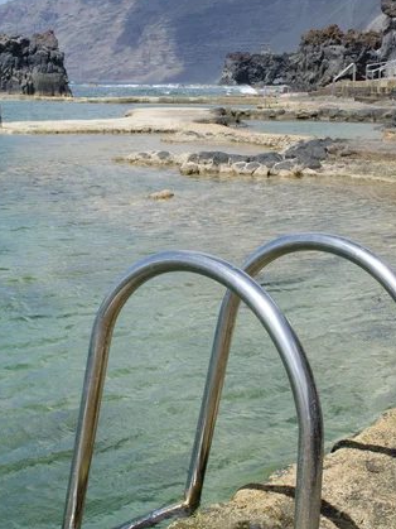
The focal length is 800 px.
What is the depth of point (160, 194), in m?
12.008
